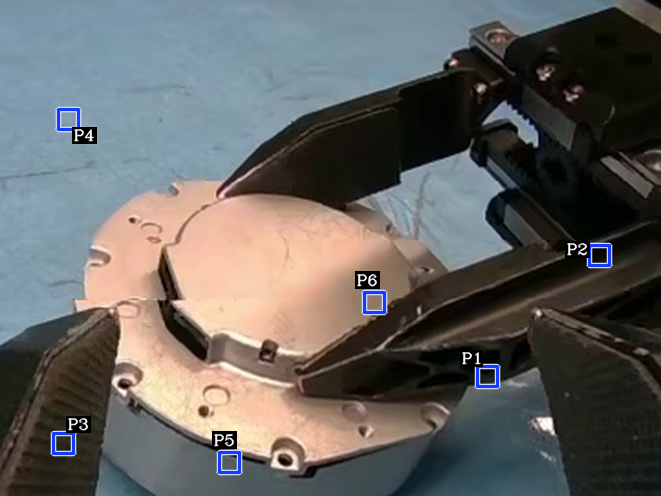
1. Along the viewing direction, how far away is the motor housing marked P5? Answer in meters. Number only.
0.140
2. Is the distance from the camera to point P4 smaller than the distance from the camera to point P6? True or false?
False
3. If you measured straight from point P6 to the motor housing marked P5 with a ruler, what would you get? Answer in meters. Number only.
0.050
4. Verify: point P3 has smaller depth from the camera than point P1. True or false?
True
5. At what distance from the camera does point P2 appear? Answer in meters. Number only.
0.156
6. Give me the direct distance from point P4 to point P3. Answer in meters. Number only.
0.220
